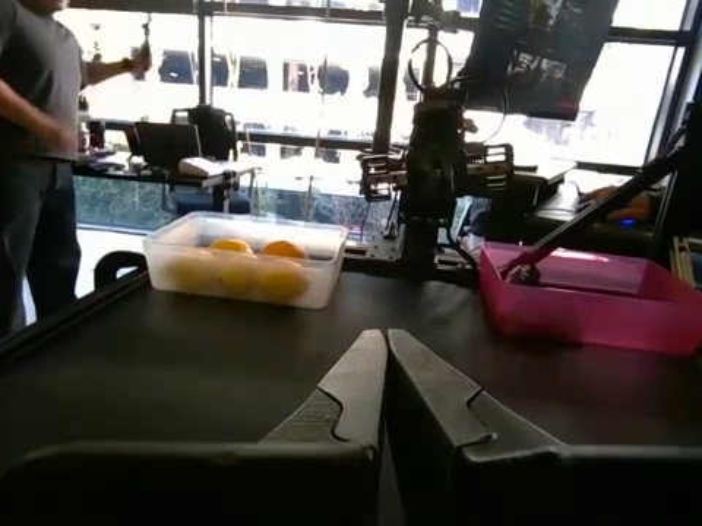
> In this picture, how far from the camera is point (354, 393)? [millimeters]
roughly 72 mm
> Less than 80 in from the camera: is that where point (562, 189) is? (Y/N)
Y
